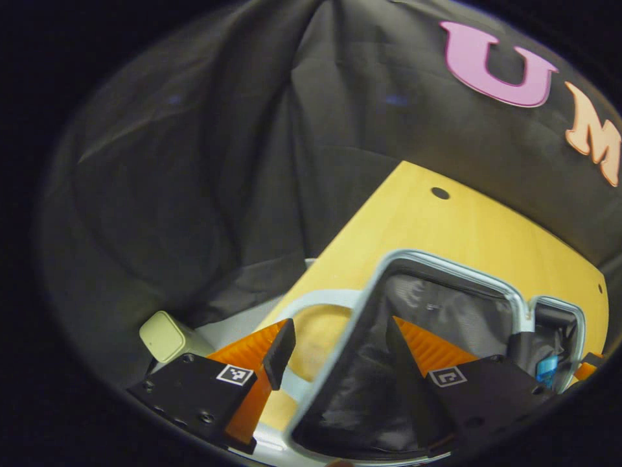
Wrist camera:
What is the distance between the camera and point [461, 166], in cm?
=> 43 centimetres
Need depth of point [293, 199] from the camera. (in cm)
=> 74 centimetres
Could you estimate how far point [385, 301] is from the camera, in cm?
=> 21 centimetres
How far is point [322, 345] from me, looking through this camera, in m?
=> 0.20 metres
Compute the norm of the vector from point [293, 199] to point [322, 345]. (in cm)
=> 61 centimetres
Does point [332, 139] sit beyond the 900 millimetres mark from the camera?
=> No
